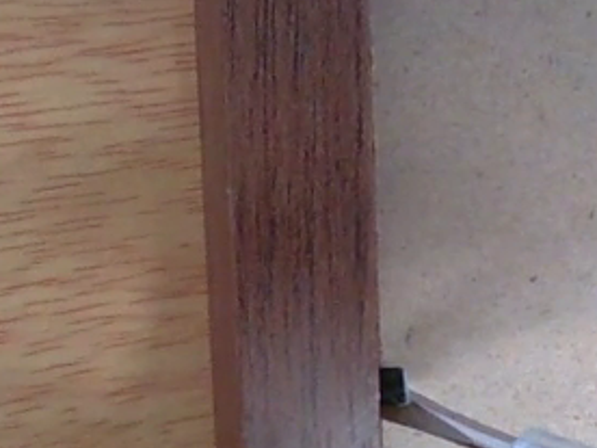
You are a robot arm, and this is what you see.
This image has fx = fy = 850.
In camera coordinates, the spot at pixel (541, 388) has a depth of 3.9 inches.
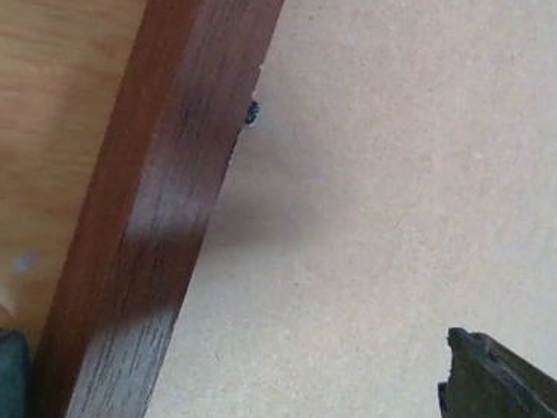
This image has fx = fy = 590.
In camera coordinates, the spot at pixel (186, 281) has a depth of 4.0 inches.
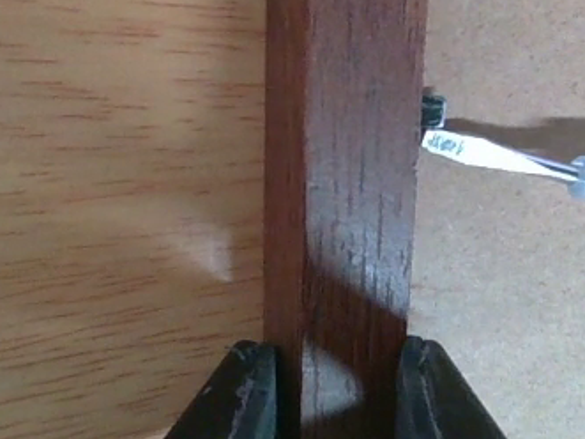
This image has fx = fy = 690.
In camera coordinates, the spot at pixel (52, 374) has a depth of 3.7 inches.
